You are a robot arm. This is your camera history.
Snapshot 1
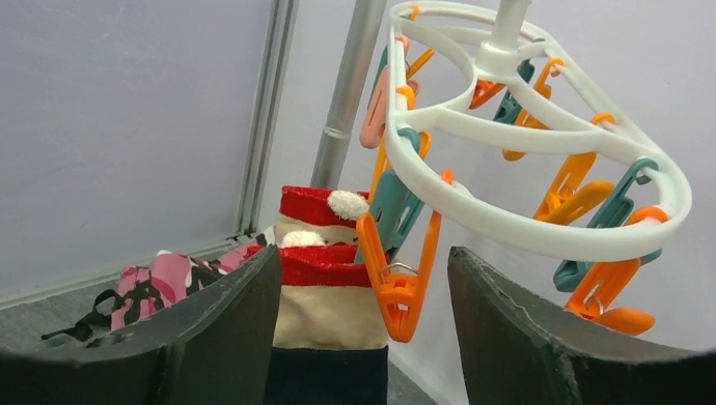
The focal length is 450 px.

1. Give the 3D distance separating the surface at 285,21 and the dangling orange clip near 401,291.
63.9 cm
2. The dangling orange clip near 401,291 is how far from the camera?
18.2 cm
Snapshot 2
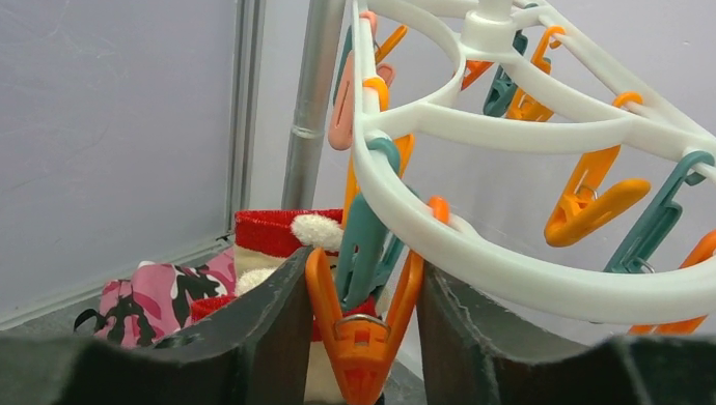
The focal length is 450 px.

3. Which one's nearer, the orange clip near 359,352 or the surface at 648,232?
the orange clip near 359,352
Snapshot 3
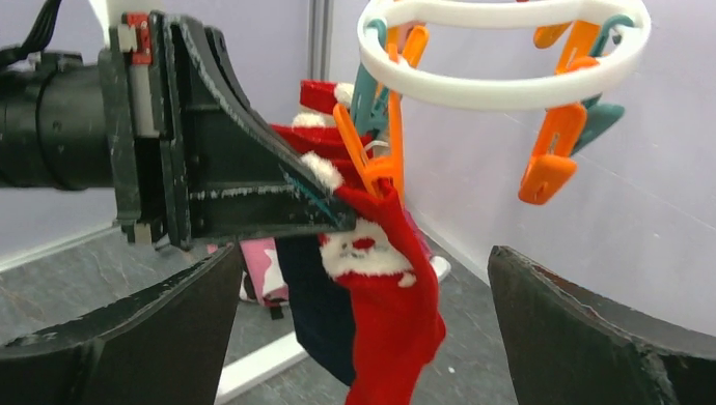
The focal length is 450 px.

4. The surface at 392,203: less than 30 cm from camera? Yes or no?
yes
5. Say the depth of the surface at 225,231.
20.9 cm
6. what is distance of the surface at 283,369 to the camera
53.0 cm
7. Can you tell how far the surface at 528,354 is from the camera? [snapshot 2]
6.4 cm
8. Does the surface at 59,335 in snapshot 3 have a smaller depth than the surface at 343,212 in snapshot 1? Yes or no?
yes
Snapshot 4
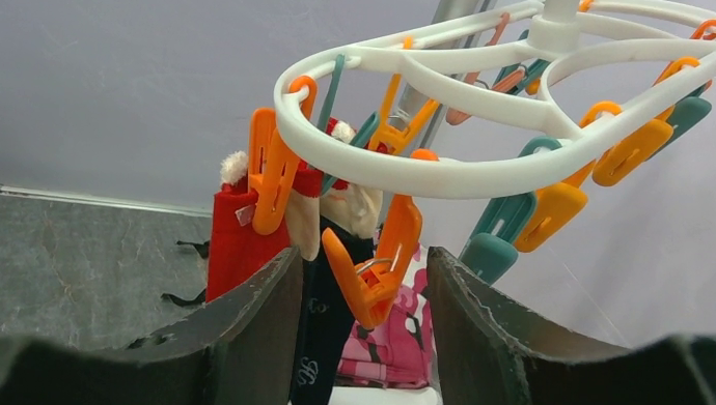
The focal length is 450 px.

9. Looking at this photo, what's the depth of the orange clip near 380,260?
15.9 cm
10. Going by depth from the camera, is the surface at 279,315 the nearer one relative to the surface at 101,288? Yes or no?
yes
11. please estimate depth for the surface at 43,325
50.2 cm
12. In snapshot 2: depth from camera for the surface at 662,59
36.7 cm
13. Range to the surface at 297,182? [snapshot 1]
79.4 cm
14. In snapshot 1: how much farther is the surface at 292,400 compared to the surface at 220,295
14.9 cm
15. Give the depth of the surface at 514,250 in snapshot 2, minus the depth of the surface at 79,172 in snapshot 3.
30.6 cm
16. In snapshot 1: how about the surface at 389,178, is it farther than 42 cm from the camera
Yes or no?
no
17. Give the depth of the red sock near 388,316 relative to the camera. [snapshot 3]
24.2 cm
